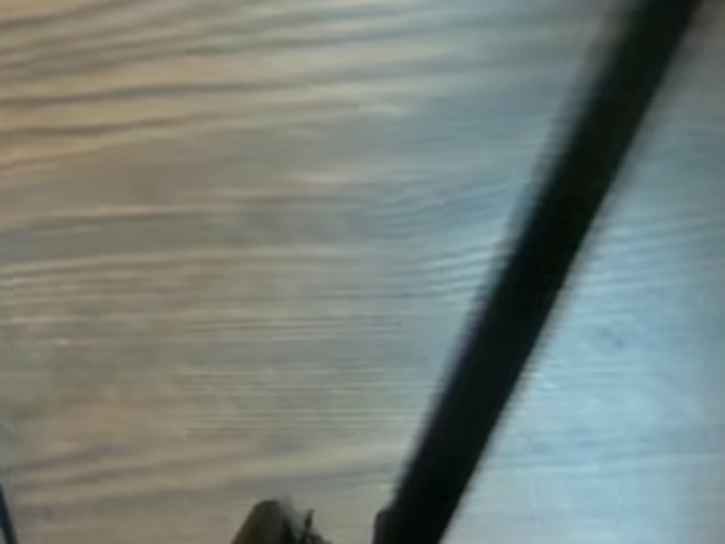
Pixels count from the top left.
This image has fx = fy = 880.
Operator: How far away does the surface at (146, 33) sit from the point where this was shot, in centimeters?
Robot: around 22.1 centimeters
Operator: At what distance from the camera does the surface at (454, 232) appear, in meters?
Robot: around 0.230 meters
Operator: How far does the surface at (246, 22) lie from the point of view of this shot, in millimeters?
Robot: around 212 millimeters
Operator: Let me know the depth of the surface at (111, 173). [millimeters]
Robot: around 249 millimeters
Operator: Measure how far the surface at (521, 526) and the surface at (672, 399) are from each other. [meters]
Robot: around 0.072 meters
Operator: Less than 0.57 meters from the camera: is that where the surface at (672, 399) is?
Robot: yes
